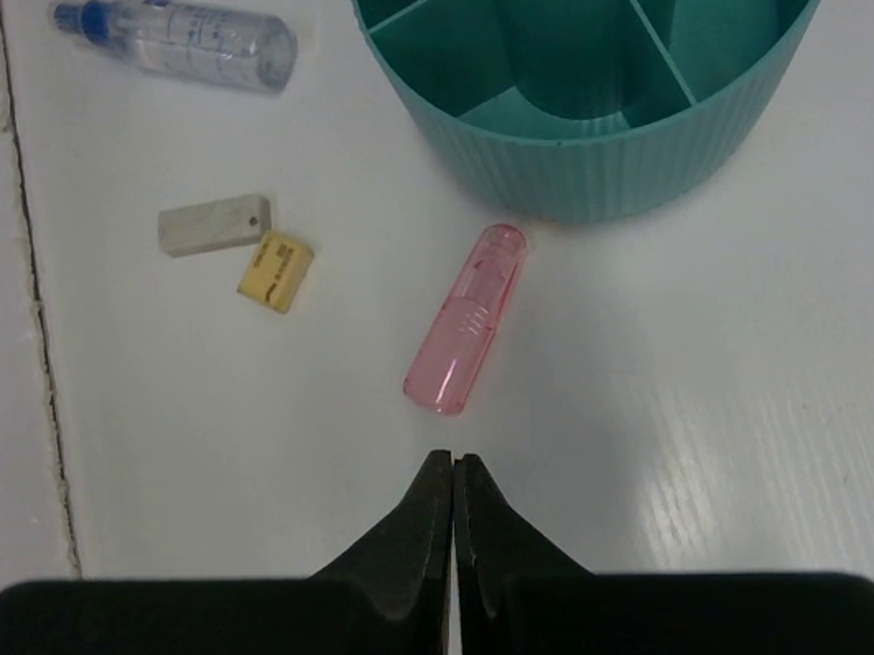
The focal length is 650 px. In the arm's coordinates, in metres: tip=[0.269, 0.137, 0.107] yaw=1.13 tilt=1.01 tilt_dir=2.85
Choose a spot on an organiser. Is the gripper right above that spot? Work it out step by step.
Organiser: pixel (583, 160)
Going straight down, the gripper lands at: (523, 471)
Error right in the image ≈ 0.032 m
Error up in the image ≈ 0.095 m
Image right, in the arm's axes = (cos(yaw), sin(yaw)) = (cos(1.13), sin(1.13)) = (0.427, 0.904)
Image up, in the arm's axes = (-sin(yaw), cos(yaw)) = (-0.904, 0.427)
Move = error right × image right + error up × image up = 0.032 × (0.427, 0.904) + 0.095 × (-0.904, 0.427) = (-0.072, 0.069) m
Goal = tip + move = (0.269, 0.137) + (-0.072, 0.069) = (0.197, 0.206) m
Distance to move = √((-0.072)² + 0.069²) = 0.100 m
Lined up (within 0.02 m)? 0.100 ≥ 0.02, so no
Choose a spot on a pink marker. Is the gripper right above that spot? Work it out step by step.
Pink marker: pixel (466, 321)
Going straight down, the gripper lands at: (523, 471)
Error right in the image ≈ -0.020 m
Error up in the image ≈ 0.062 m
Image right, in the arm's axes = (cos(yaw), sin(yaw)) = (cos(1.13), sin(1.13)) = (0.427, 0.904)
Image up, in the arm's axes = (-sin(yaw), cos(yaw)) = (-0.904, 0.427)
Move = error right × image right + error up × image up = -0.020 × (0.427, 0.904) + 0.062 × (-0.904, 0.427) = (-0.065, 0.008) m
Goal = tip + move = (0.269, 0.137) + (-0.065, 0.008) = (0.204, 0.145) m
Distance to move = √((-0.065)² + 0.008²) = 0.065 m
Lined up (within 0.02 m)? 0.065 ≥ 0.02, so no
